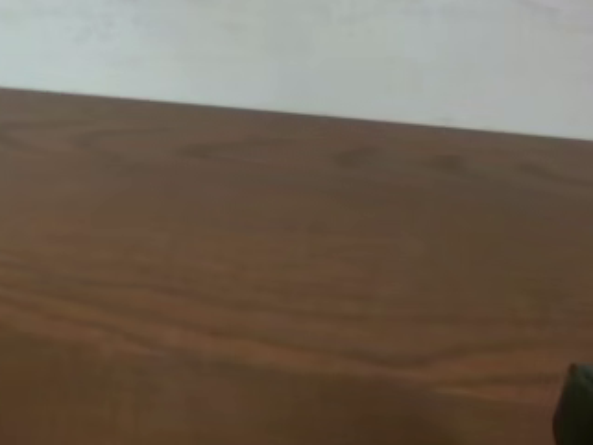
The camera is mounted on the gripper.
**Question:** Point x=141, y=108 and point x=178, y=211: which of them is farther from the lens? Answer in a sentence.
**Answer:** For point x=141, y=108 versus point x=178, y=211, the deeper object is point x=141, y=108.

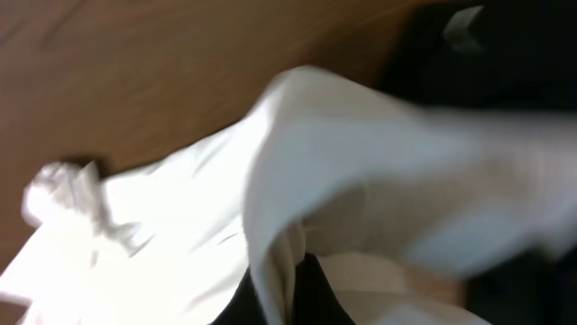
**Question:** Point x=189, y=189 and point x=563, y=237: which of them is farther from the lens? Answer in a sentence.
**Answer:** For point x=189, y=189 versus point x=563, y=237, the deeper object is point x=189, y=189.

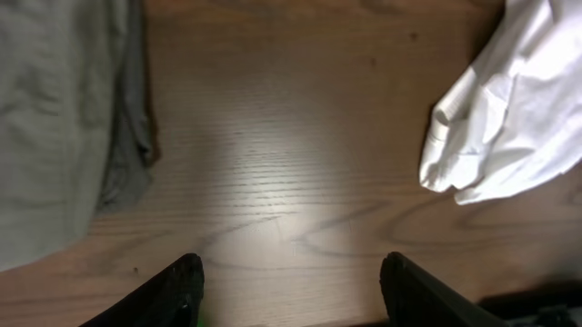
**Question:** Point x=414, y=112 and point x=195, y=14: which of them is farther from the lens? Answer in a sentence.
**Answer:** For point x=414, y=112 versus point x=195, y=14, the deeper object is point x=414, y=112.

